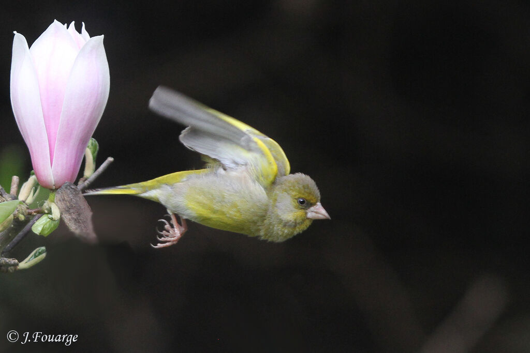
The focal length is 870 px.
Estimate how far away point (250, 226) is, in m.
0.55
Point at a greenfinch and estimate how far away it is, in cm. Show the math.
Location: (227, 179)
Edges: (149, 105), (329, 217)
Size in pixels = √((329 − 149)² + (217 − 105)²) = 212 px
Physical size ≈ 13.5 cm
Distance from the camera = focal length × physical size ÷ size in pixels = 870 × 13.5 ÷ 212 = 55.4 cm
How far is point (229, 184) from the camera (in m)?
0.55
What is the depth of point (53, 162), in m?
0.48
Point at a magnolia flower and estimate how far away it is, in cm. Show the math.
Location: (58, 98)
Edges: (53, 187), (63, 25)
Size in pixels = √((63 − 53)² + (187 − 25)²) = 162 px
Physical size ≈ 8.8 cm
Distance from the camera = focal length × physical size ÷ size in pixels = 870 × 8.8 ÷ 162 = 47.3 cm
